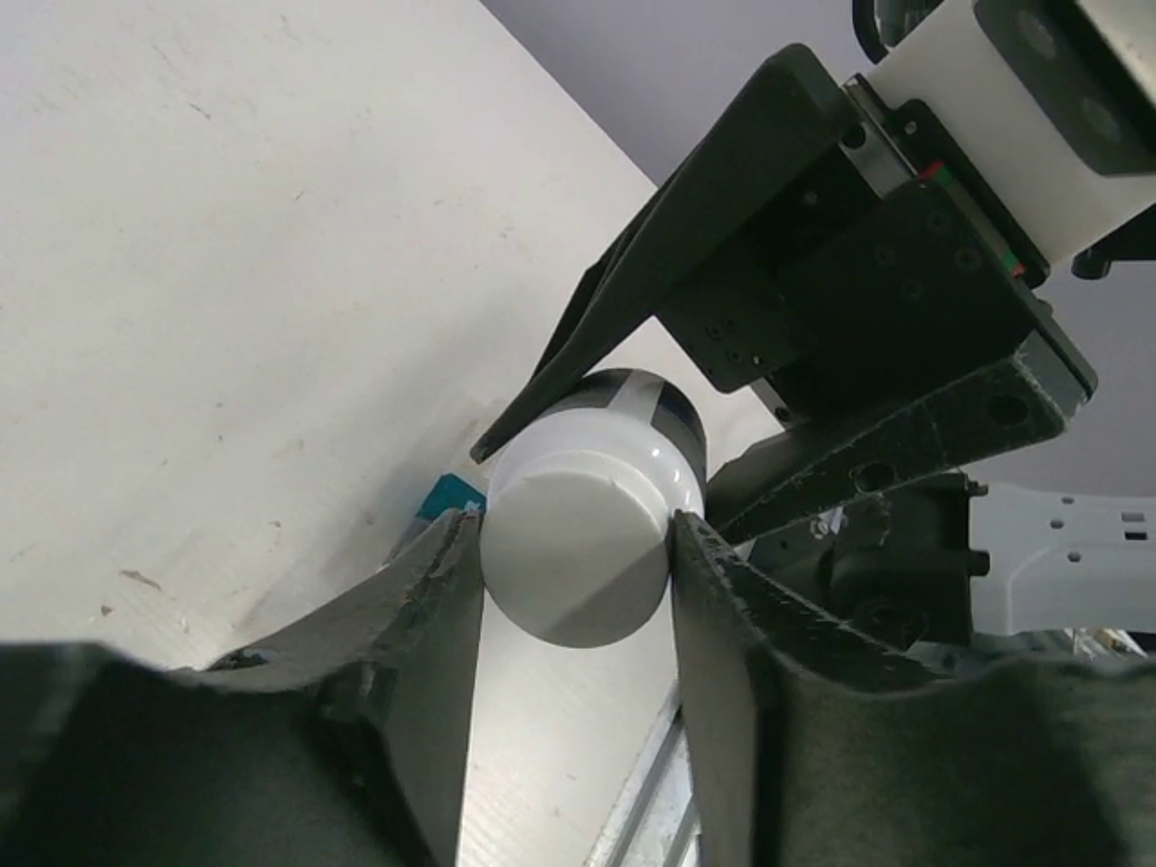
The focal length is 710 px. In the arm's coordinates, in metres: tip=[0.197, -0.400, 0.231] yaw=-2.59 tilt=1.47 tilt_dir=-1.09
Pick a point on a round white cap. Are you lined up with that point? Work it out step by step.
Round white cap: pixel (575, 515)
Spot straight below the gripper: (579, 526)
Error right in the image ≈ -0.008 m
Error up in the image ≈ -0.004 m
Image right, in the arm's axes = (cos(yaw), sin(yaw)) = (cos(-2.59), sin(-2.59)) = (-0.852, -0.524)
Image up, in the arm's axes = (-sin(yaw), cos(yaw)) = (0.524, -0.852)
Move = error right × image right + error up × image up = -0.008 × (-0.852, -0.524) + (-0.004) × (0.524, -0.852) = (0.005, 0.008) m
Goal = tip + move = (0.197, -0.400) + (0.005, 0.008) = (0.202, -0.392) m
Length of the move = √(0.005² + 0.008²) = 0.009 m
Lined up (within 0.02 m)? 0.009 < 0.02, so yes
